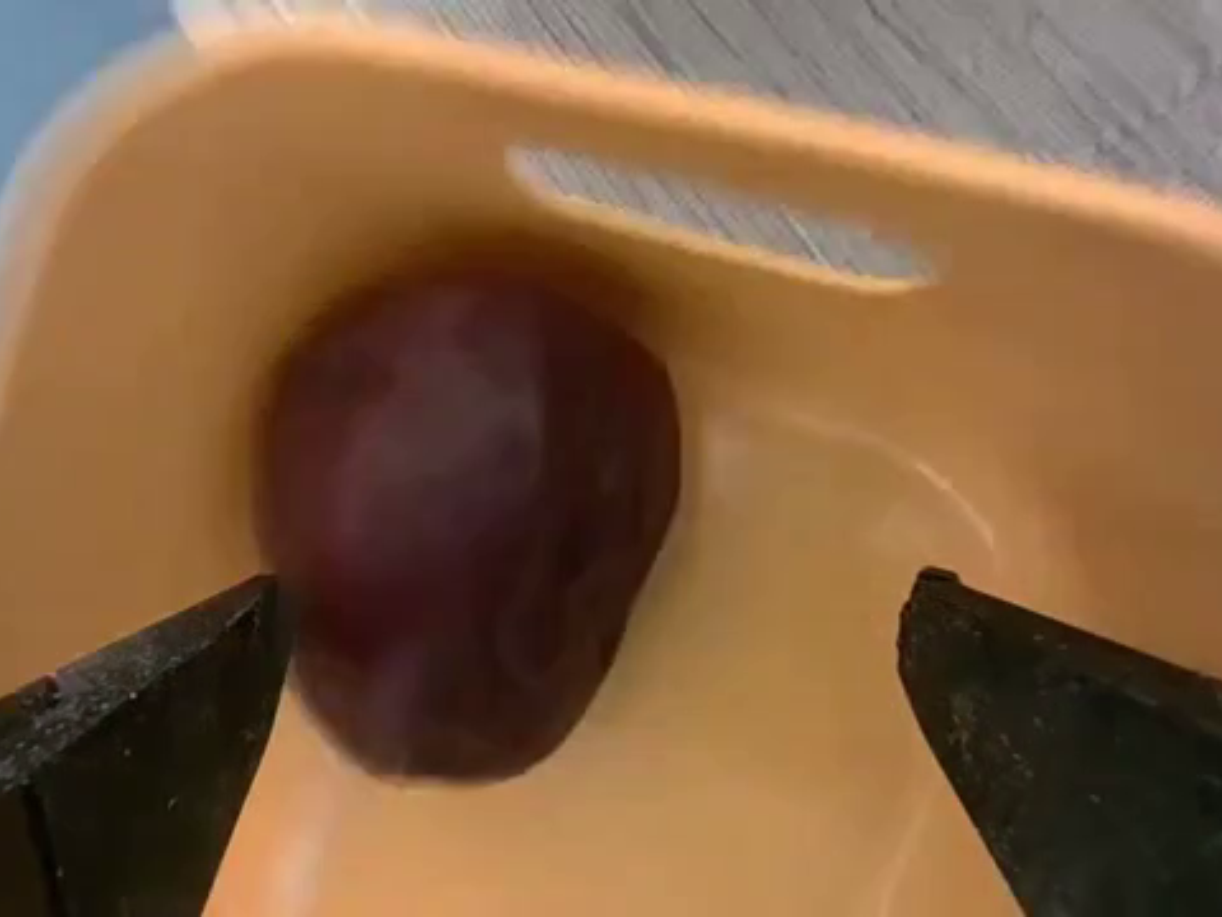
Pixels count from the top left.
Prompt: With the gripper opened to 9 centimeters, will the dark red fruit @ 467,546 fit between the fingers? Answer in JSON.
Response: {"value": true}

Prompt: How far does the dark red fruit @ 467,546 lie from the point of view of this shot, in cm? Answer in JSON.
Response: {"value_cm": 11.3}

